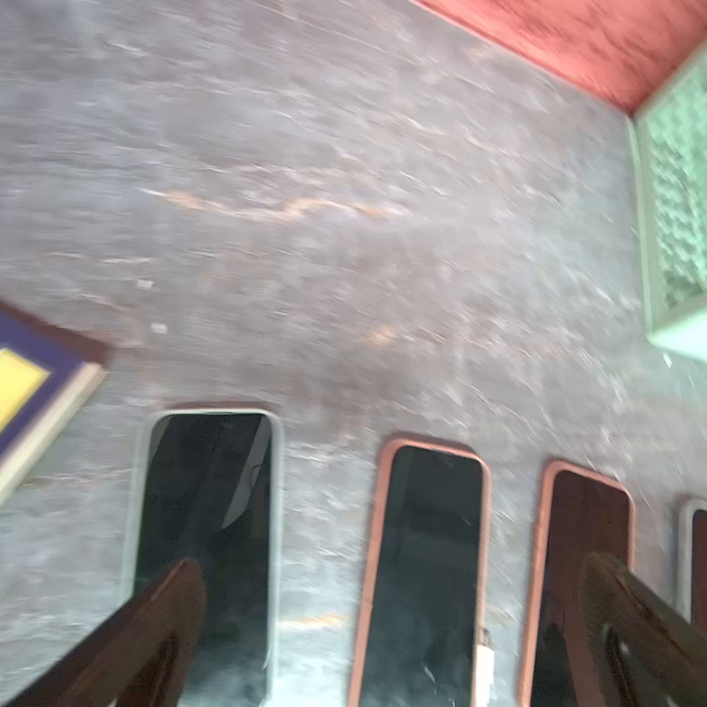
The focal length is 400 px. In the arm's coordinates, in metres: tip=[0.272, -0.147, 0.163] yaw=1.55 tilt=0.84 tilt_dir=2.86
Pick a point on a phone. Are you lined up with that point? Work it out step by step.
Phone: pixel (420, 658)
Spot straight below the gripper: (318, 528)
Offset right in the picture ~ 0.061 m
Offset up in the picture ~ -0.067 m
Picture right, in the arm's axes = (cos(yaw), sin(yaw)) = (cos(1.55), sin(1.55)) = (0.021, 1.000)
Picture up, in the arm's axes = (-sin(yaw), cos(yaw)) = (-1.000, 0.021)
Move = offset right * picture right + offset up * picture up = 0.061 * (0.021, 1.000) + (-0.067) * (-1.000, 0.021) = (0.068, 0.060) m
Goal = tip + move = (0.272, -0.147) + (0.068, 0.060) = (0.340, -0.087) m
Distance to move = sqrt(0.068**2 + 0.060**2) = 0.091 m
Lined up (within 0.02 m)? 0.091 >= 0.02, so no
